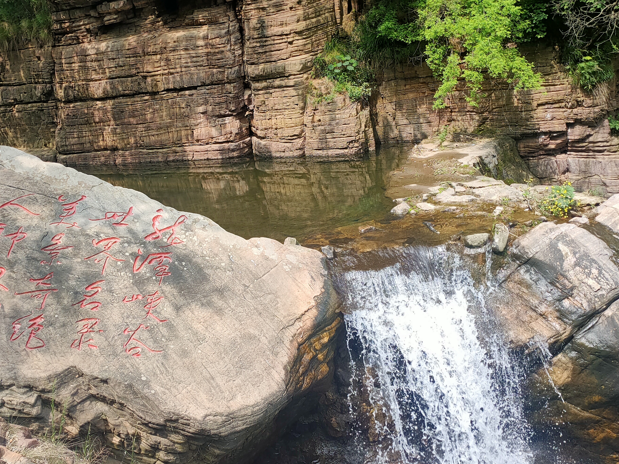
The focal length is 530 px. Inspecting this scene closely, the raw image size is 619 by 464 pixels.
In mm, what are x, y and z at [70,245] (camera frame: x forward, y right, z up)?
(4827, -2184, -126)

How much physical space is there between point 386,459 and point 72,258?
3.71m

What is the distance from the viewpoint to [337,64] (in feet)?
35.6

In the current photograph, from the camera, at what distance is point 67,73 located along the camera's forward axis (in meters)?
13.3

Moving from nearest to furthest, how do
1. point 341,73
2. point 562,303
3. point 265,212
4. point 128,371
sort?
point 128,371
point 562,303
point 265,212
point 341,73

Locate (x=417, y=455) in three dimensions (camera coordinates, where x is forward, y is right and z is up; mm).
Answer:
(5487, 1127, -2331)

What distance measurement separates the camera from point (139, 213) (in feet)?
16.7

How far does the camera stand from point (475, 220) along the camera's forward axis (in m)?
6.74

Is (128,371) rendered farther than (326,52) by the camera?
No

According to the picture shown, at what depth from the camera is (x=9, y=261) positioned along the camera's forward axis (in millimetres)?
4758

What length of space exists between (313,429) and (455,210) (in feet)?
11.0

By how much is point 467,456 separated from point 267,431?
6.90ft

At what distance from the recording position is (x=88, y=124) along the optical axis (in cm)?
1326

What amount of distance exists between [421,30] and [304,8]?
2.53 m

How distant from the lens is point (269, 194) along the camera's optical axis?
9297 mm

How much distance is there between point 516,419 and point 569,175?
18.7 ft

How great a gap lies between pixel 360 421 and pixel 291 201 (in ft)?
13.6

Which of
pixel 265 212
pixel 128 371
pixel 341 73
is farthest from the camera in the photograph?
pixel 341 73

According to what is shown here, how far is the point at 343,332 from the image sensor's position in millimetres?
5670

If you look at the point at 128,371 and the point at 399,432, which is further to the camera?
the point at 399,432

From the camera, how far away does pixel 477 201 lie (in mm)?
7283

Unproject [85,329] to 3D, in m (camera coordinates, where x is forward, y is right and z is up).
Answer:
(4.49, -1.92, -0.84)

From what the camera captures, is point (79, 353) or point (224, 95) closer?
point (79, 353)
